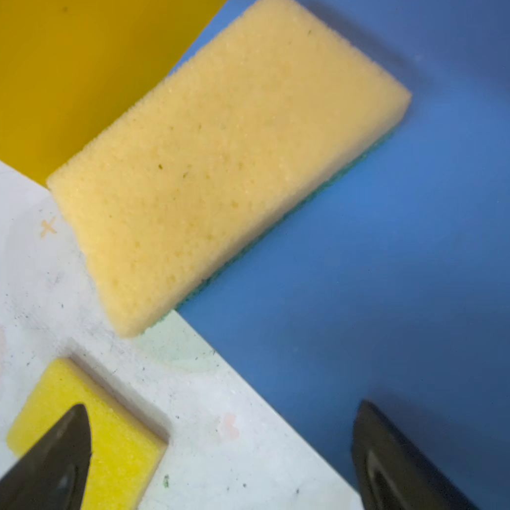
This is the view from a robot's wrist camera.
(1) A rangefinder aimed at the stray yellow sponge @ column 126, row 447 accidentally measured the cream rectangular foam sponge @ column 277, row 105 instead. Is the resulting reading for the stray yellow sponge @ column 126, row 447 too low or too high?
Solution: Too low.
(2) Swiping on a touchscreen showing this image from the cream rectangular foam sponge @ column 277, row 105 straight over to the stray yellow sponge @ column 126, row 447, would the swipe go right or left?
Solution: Left.
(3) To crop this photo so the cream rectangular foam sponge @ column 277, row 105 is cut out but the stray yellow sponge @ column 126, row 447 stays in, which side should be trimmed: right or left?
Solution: Right.
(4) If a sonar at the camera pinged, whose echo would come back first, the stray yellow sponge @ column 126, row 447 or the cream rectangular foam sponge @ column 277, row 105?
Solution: The cream rectangular foam sponge.
